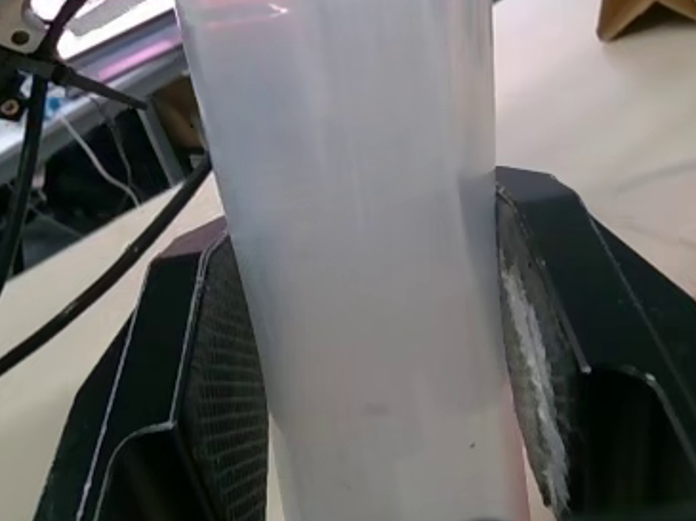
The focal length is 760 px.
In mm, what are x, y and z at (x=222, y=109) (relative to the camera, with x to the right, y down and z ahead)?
(-14, -17, 81)

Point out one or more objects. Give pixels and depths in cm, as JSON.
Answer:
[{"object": "frosted barrel", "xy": [349, 264], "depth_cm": 8.4}]

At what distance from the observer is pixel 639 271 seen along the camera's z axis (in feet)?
0.233

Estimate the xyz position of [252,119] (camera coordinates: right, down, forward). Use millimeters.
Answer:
(-10, -15, 80)

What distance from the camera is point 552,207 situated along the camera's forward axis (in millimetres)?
80

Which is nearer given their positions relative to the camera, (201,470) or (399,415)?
(201,470)

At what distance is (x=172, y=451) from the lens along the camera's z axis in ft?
0.207

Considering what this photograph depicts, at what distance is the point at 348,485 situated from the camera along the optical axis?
0.322 feet

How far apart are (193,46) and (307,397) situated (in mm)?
43

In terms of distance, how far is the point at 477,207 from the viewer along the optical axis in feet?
0.282

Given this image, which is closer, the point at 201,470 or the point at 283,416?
the point at 201,470

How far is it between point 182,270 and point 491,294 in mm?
36

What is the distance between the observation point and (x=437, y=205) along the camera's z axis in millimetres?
83

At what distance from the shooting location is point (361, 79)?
77 mm

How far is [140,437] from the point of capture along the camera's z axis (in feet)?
0.204
